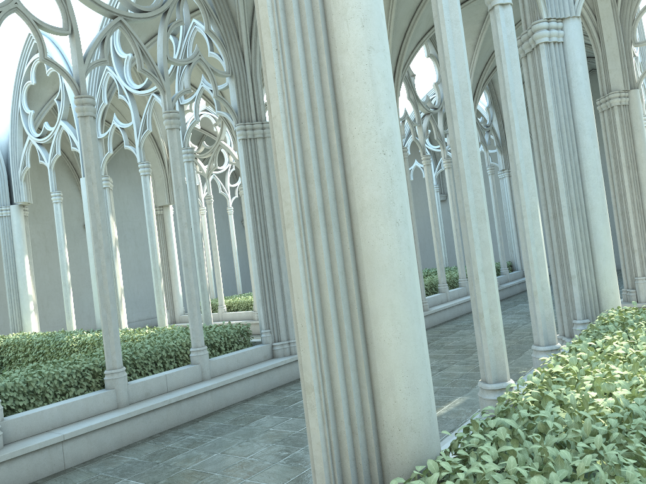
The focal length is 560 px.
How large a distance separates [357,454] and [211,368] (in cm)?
570

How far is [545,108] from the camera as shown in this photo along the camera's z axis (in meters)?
6.15

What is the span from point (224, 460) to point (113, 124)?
26.5 ft

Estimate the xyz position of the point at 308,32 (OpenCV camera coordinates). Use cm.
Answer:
(-6, -88, 235)

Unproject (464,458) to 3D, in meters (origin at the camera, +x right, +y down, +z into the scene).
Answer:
(0.61, 0.93, 2.40)

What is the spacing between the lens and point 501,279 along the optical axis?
56.4 feet

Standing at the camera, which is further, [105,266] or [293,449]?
[105,266]

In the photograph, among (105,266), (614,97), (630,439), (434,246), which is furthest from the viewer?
(434,246)

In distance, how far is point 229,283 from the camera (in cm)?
2539

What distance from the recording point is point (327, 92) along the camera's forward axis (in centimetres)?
237

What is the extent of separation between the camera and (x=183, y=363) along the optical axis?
7.89 meters

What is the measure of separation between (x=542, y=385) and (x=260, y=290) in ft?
19.5

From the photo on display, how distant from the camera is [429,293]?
555 inches

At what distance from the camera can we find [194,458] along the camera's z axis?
216 inches

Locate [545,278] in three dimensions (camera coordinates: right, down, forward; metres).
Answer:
(1.93, 0.32, 4.86)

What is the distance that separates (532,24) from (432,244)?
20285 mm

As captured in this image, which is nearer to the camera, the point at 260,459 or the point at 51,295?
the point at 260,459

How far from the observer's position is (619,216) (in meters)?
9.99

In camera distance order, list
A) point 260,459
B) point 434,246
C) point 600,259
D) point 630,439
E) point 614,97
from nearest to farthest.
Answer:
point 630,439, point 260,459, point 600,259, point 614,97, point 434,246

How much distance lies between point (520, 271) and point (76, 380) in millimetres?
15466

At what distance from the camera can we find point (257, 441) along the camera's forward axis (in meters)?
5.77

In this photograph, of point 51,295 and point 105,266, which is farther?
point 51,295

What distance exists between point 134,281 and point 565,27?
61.2ft
